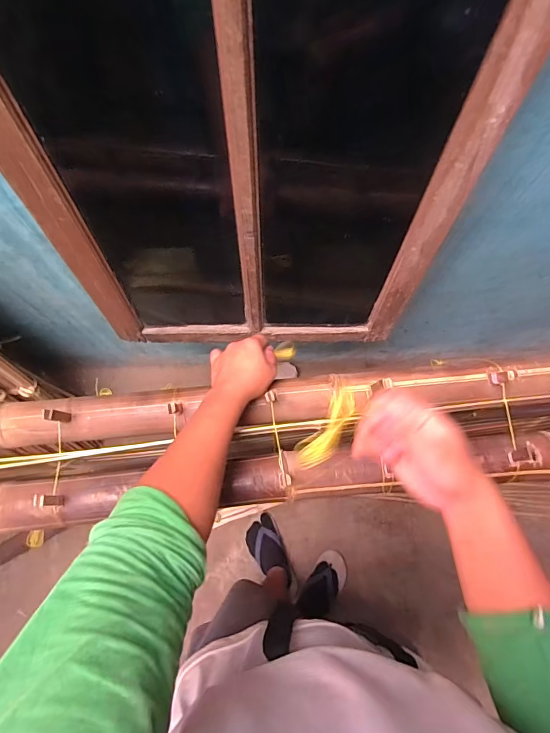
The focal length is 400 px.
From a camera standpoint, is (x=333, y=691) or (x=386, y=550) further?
(x=386, y=550)

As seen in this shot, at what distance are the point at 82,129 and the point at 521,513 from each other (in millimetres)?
1688

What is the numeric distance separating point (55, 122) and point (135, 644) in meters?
0.81

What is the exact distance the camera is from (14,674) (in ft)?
0.79

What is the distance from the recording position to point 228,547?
132.6cm

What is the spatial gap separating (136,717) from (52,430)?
47.0cm

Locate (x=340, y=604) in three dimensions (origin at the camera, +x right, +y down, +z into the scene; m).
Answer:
(0.208, 0.756, 1.270)

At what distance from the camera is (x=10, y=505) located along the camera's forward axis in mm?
567

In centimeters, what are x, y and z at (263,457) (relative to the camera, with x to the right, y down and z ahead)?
(-1.7, 13.9, 60.8)

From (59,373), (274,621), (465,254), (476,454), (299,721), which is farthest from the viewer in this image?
(59,373)

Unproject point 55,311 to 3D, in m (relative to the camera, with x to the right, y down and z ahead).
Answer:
(-0.583, -0.147, 1.066)

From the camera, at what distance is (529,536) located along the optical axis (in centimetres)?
139.2

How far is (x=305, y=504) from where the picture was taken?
137.1cm

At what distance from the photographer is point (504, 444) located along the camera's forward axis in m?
0.60

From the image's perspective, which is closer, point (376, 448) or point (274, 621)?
point (376, 448)

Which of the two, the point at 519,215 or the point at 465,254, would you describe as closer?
the point at 519,215

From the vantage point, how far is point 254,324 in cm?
81.7

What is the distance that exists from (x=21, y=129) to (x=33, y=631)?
485 millimetres

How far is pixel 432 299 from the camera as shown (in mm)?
1051

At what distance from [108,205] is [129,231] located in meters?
0.07

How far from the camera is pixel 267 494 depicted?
56.9 centimetres

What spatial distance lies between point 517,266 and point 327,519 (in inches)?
37.37

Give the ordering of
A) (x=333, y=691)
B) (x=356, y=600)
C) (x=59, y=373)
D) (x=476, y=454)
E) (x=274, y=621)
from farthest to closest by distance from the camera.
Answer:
(x=59, y=373) → (x=356, y=600) → (x=476, y=454) → (x=274, y=621) → (x=333, y=691)
